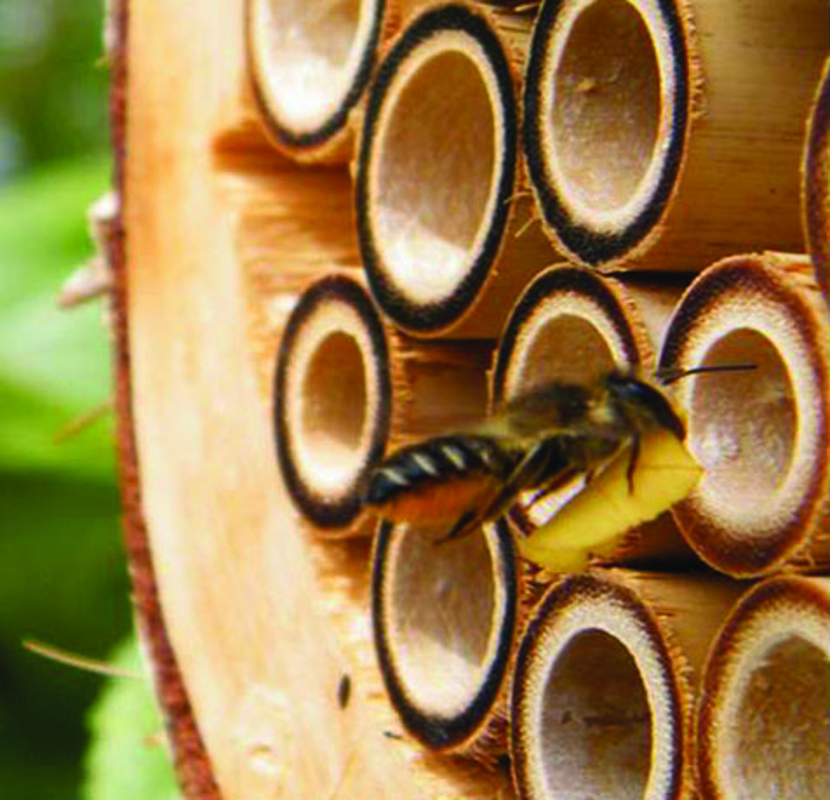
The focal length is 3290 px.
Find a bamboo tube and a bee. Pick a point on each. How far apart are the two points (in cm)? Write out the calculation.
Bamboo tube: pixel (585, 353), depth ≈ 12.4 cm
Bee: pixel (531, 453), depth ≈ 11.6 cm
Gap across the image ≈ 0.4 cm
Depth gap = 12.4 − 11.6 = 0.8 cm
Distance = √(gap across the image² + depth gap²) = √(0.4² + 0.8²) = 0.9 cm
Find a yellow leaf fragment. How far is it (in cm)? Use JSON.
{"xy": [615, 505], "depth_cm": 11.5}
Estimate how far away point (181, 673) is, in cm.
15.4
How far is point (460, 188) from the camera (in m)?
0.133
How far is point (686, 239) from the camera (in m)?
0.117
